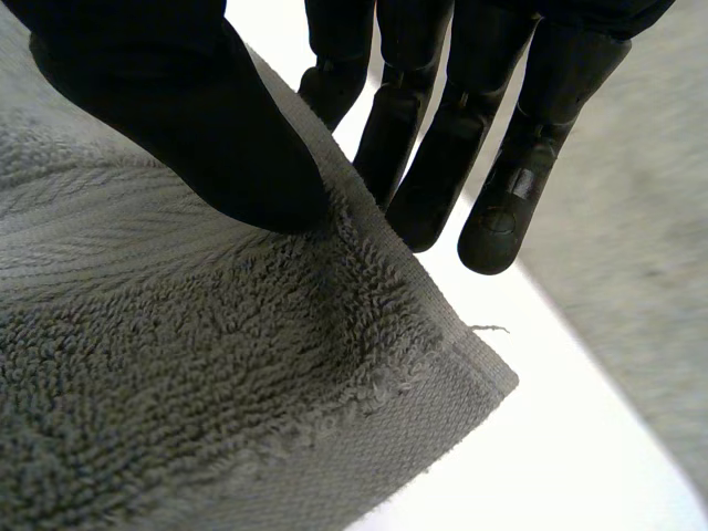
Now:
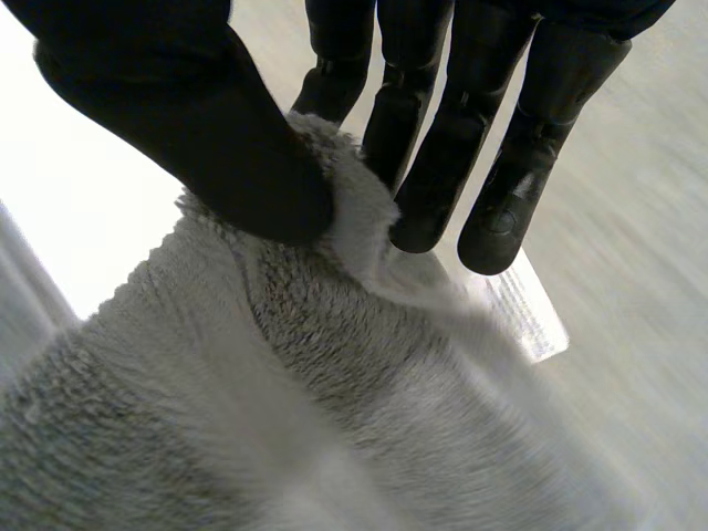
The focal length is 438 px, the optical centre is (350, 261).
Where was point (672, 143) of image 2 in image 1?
out of view
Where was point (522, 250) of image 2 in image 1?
[652, 115]
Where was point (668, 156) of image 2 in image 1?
out of view
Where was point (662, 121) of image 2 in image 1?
out of view
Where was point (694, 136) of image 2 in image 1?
out of view
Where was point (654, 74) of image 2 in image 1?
out of view
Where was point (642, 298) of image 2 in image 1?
out of view
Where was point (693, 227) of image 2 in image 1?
out of view
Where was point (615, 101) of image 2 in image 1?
out of view
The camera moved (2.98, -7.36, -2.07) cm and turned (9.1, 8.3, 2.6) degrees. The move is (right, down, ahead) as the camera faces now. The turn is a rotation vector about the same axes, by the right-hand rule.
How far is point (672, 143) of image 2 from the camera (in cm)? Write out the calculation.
Same point in image 1: out of view, so can't triangulate
Depth by eye: about 45.9 cm
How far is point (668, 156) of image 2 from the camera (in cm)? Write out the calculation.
Same point in image 1: out of view, so can't triangulate
Depth by eye: about 46.1 cm
